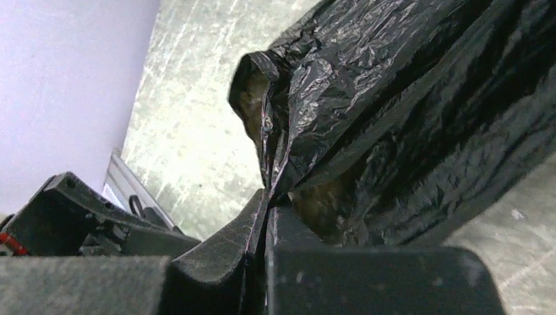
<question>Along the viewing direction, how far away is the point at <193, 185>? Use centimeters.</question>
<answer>~51.2 centimeters</answer>
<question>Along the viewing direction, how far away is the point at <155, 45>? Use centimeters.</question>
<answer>~64.0 centimeters</answer>
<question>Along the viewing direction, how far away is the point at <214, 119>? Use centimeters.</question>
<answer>~48.8 centimeters</answer>
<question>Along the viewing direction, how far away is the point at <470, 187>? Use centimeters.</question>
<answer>~22.7 centimeters</answer>
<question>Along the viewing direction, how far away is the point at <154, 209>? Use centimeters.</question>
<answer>~58.2 centimeters</answer>
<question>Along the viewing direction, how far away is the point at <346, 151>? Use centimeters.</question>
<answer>~14.3 centimeters</answer>
